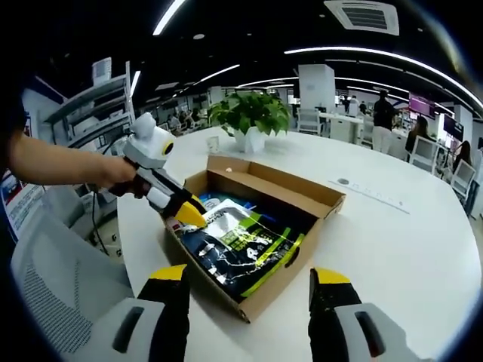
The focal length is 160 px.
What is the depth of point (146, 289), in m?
0.065
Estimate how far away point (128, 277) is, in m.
0.218
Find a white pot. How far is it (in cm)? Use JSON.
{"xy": [250, 142], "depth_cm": 70.7}
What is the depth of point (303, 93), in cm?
437.2
